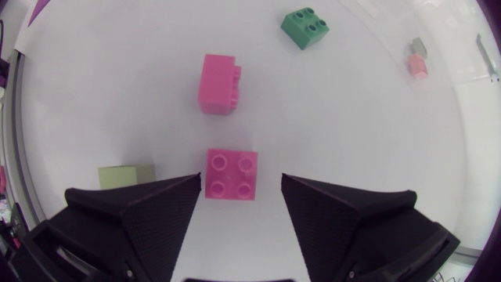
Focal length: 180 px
In a Ken Burns effect going from the olive brick at column 127, row 175 to the pink brick at column 231, row 174, does the view drift left or right?
Right

Viewing this photo the right way up, on which side of the olive brick at column 127, row 175 does the pink brick at column 231, row 174 appear: right or left?
Right

